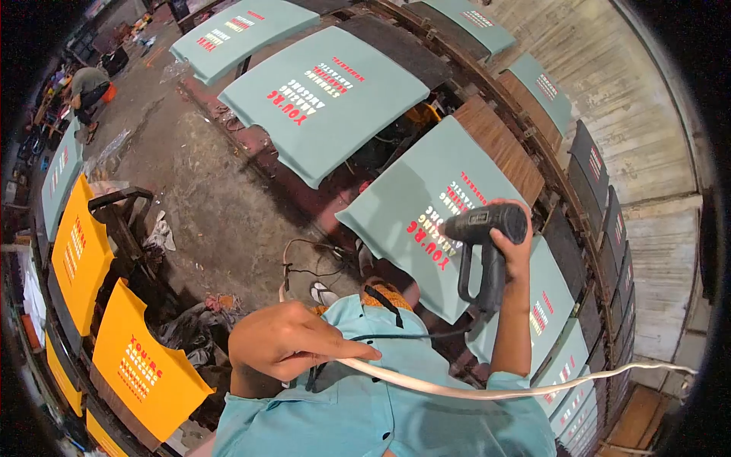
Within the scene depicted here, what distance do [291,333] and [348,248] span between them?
4.004 feet

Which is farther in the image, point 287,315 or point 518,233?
point 518,233

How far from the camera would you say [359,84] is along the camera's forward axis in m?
0.520

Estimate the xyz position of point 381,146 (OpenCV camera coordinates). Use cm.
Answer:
(9.5, -43.5, 96.0)

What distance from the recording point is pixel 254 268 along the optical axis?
1.347 metres

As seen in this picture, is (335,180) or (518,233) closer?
(518,233)

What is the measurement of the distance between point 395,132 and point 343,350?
3.202 ft

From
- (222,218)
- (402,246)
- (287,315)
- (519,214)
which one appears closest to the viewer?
(287,315)

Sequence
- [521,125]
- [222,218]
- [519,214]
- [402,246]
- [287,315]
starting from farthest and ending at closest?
[222,218], [521,125], [402,246], [519,214], [287,315]

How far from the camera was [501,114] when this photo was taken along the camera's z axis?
632 mm

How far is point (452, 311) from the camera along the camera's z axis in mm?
545

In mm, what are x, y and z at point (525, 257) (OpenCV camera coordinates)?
(274, 19, 319)

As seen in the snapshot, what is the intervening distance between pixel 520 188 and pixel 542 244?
0.202 m

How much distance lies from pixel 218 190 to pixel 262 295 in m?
0.739

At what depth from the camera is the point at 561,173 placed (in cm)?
64.2

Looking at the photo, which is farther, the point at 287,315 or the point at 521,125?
the point at 521,125

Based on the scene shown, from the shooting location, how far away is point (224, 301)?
4.188 ft

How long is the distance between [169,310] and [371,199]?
3.935 ft

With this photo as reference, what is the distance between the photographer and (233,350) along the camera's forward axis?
0.667ft

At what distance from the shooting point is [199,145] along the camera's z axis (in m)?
1.286

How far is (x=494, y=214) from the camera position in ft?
1.054

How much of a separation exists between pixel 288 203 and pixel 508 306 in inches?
51.56

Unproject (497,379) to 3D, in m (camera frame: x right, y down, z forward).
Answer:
(0.233, 0.226, 0.300)
